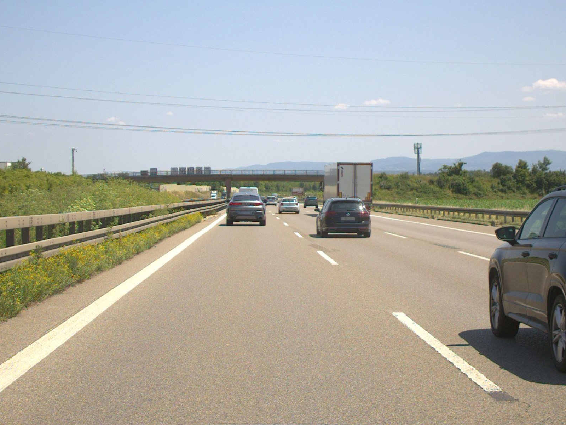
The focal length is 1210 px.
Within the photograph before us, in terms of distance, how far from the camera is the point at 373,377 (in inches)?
398

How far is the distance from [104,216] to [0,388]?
18.6 m

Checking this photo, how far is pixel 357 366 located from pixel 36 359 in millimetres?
2888

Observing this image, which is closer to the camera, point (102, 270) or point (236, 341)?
point (236, 341)

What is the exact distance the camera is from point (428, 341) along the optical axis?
41.2ft

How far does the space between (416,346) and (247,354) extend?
1743 millimetres

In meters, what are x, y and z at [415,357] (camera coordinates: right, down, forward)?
(1.25, 1.35, 11.40)

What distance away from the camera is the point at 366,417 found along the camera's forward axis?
8262 millimetres

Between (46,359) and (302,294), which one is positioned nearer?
(46,359)

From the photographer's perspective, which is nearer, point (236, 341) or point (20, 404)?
point (20, 404)

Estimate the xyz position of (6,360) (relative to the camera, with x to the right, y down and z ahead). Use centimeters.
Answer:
(-247, 131, 1079)

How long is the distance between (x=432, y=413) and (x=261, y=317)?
6538 millimetres

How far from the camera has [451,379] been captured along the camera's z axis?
32.9ft

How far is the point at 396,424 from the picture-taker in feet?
26.6

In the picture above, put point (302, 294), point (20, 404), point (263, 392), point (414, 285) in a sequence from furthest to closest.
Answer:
point (414, 285), point (302, 294), point (263, 392), point (20, 404)

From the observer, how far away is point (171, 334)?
13129 millimetres

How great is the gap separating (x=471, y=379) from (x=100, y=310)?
22.3 ft

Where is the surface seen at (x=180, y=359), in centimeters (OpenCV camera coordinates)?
(-94, 134, 1111)

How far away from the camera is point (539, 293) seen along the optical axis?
37.8ft

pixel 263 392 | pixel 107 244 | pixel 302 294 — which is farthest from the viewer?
pixel 107 244

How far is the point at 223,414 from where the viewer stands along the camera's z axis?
8341 mm

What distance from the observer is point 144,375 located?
1012cm

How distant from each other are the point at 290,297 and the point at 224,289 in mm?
1628
